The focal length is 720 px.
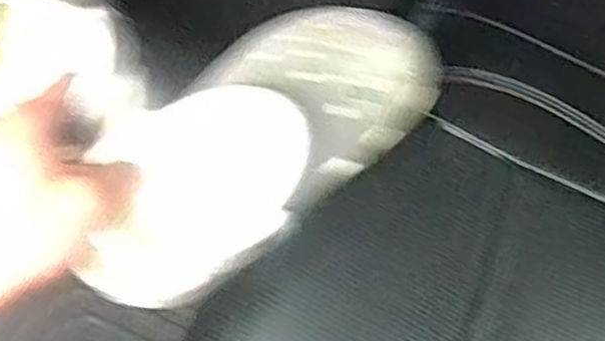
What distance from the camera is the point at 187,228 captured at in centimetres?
41.0

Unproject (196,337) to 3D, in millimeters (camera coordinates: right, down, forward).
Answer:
(-79, 124, 546)

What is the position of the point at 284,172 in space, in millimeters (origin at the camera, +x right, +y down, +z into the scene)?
(-10, 1, 400)

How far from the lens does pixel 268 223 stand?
40.1 cm

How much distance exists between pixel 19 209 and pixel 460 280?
0.330 meters

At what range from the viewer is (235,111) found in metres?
0.412

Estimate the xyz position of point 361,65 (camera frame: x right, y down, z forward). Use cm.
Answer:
(3.7, -6.6, 44.8)

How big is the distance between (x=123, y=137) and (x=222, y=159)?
62 mm

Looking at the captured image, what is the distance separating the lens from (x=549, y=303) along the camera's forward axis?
549 millimetres

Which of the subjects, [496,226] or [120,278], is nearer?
[120,278]

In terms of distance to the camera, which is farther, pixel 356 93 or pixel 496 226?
pixel 496 226

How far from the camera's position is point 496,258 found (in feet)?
1.814

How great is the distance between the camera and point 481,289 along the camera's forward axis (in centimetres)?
54.6

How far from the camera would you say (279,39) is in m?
0.464

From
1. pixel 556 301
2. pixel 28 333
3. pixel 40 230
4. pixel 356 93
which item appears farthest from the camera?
pixel 28 333

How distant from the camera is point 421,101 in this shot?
18.17 inches

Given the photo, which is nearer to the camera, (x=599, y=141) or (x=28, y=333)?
(x=599, y=141)

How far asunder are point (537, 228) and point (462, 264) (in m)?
0.065

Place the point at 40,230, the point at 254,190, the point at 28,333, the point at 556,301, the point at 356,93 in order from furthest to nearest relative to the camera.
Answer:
the point at 28,333 → the point at 556,301 → the point at 356,93 → the point at 254,190 → the point at 40,230

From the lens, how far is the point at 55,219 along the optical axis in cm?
36.0

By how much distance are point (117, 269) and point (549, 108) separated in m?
0.389

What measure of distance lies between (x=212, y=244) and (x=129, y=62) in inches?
4.71

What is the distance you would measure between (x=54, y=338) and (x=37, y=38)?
1.436 ft
